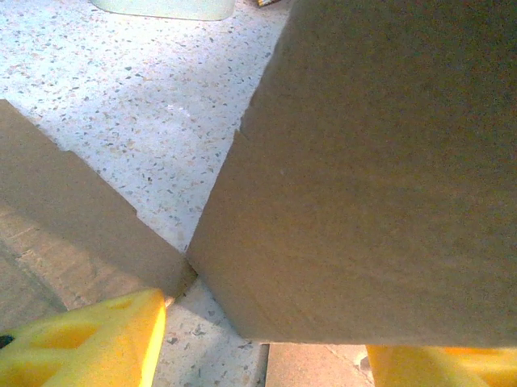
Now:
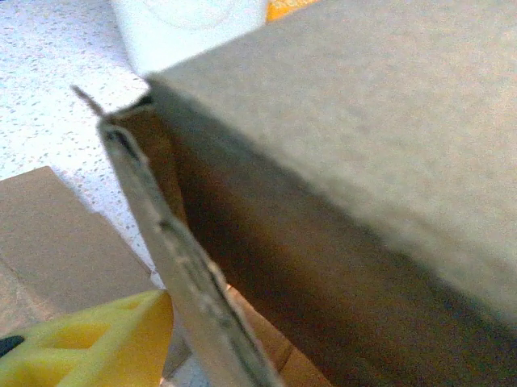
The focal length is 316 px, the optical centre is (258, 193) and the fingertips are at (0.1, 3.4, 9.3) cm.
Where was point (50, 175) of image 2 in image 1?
[8, 109]
